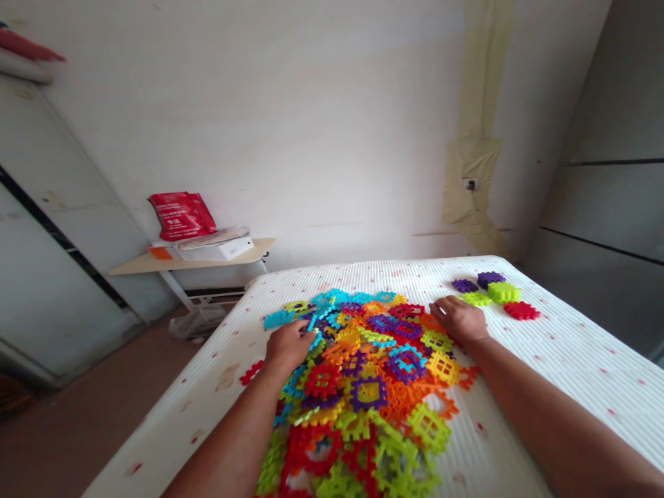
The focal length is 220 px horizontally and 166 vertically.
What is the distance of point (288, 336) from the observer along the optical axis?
37.5cm

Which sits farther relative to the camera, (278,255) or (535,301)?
(278,255)

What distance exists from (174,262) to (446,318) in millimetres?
1496

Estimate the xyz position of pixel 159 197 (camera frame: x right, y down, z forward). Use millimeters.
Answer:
(-916, -367, 1312)

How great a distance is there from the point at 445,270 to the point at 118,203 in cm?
196.4

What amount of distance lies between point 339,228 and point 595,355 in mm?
1340

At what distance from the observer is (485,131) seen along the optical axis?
3.211 ft

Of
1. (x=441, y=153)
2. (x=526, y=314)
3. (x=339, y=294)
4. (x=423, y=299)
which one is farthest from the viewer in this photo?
(x=441, y=153)

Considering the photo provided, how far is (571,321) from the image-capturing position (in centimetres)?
38.3

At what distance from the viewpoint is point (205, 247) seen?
118.6 cm

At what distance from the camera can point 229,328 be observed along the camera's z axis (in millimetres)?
566

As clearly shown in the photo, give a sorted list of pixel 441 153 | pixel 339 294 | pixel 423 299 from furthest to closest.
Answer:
pixel 441 153 → pixel 339 294 → pixel 423 299

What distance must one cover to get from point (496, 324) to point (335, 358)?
0.34 metres

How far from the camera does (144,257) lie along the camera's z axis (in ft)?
4.74

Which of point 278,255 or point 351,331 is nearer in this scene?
point 351,331

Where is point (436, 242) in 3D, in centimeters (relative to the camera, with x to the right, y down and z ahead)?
(71.7, -6.0, 141.1)

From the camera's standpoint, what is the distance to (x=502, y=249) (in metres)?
1.31

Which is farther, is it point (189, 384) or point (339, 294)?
point (339, 294)

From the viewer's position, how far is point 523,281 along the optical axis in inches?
20.82

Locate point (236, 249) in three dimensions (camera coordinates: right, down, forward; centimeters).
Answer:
(-49.8, 0.4, 124.7)

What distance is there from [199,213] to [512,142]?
70.82 inches

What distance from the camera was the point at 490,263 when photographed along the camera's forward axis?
2.089 ft

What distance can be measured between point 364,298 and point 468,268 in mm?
357
